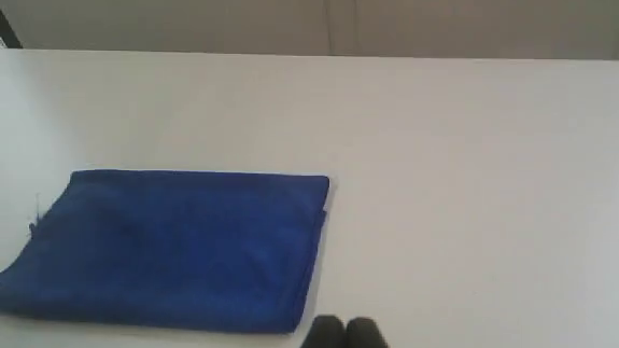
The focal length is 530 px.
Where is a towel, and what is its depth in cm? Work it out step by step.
Pixel: (171, 249)
Endpoints: (25, 246), (319, 255)
Size in pixels = √((319 − 25)² + (255 − 246)²) = 294 px
Physical size ≈ 30.6 cm
Depth = focal length × physical size / size in pixels = 530 × 30.6 / 294 = 55.2 cm
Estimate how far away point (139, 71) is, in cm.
78.2
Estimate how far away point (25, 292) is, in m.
0.506
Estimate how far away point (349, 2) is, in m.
1.035
